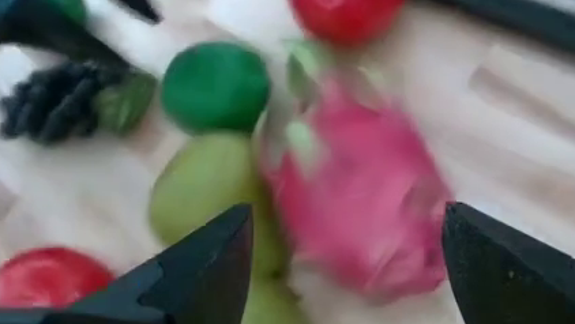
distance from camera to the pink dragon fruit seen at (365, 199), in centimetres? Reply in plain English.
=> From the viewpoint of this photo, the pink dragon fruit seen at (365, 199) is 19.7 centimetres away.
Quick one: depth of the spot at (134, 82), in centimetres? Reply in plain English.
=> The z-distance from the camera to the spot at (134, 82) is 36.3 centimetres.
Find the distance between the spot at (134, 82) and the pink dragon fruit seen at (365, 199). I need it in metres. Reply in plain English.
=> A straight line from the spot at (134, 82) to the pink dragon fruit seen at (365, 199) would be 0.244 metres long.
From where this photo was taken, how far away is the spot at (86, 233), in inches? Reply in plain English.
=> The spot at (86, 233) lies at roughly 13.9 inches from the camera.
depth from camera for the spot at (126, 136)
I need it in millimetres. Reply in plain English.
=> From the lens, the spot at (126, 136) is about 377 millimetres away.
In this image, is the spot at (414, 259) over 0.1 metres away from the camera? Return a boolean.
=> true
